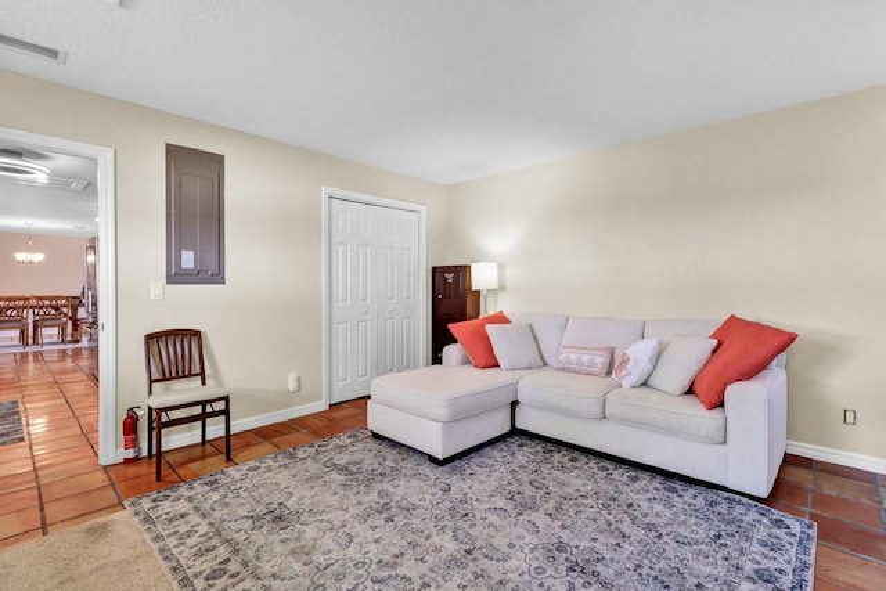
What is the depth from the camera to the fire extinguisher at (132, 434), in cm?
279.9
